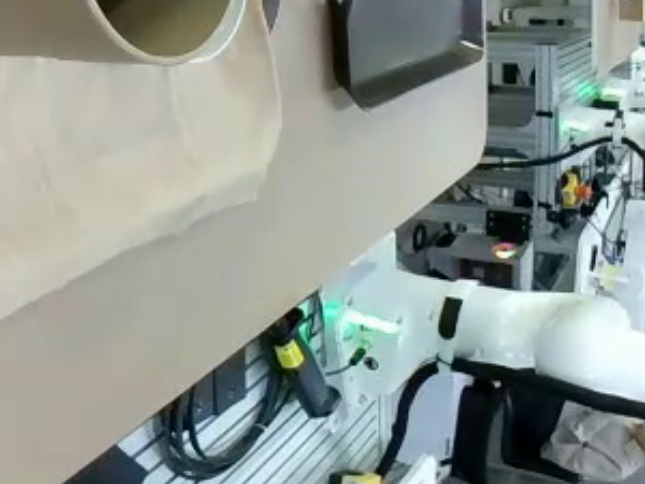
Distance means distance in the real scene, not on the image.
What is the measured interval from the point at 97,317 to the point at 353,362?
2.130 feet

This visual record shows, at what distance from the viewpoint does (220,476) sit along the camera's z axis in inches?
35.10

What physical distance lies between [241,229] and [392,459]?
2.770 feet

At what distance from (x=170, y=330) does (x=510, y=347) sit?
0.598 m

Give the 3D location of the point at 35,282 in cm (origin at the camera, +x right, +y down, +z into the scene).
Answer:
(-16.1, 2.1, 41.5)

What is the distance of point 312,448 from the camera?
1102mm

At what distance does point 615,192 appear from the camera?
9.505 feet

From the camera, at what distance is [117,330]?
0.492 meters

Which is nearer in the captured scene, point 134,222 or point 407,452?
point 134,222

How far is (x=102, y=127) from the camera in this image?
44.3cm

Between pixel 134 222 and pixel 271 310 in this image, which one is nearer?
pixel 134 222

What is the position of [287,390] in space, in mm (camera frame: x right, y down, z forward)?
(-46, 192, 992)

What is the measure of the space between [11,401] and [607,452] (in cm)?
320.0

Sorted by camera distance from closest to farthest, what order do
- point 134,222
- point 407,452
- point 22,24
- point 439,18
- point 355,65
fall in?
point 22,24 → point 134,222 → point 355,65 → point 439,18 → point 407,452

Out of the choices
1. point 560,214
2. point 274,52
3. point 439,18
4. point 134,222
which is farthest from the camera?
point 560,214

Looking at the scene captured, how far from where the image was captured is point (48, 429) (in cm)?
44.5

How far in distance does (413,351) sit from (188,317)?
1.952ft

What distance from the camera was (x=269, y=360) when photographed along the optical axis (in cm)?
95.8

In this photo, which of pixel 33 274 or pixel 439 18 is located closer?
pixel 33 274

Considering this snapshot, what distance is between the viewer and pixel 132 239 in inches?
18.98

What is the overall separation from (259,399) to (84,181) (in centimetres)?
56.9

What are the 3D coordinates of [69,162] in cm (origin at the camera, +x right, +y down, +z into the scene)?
(-14.2, -4.7, 42.3)

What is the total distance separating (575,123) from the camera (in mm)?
2523
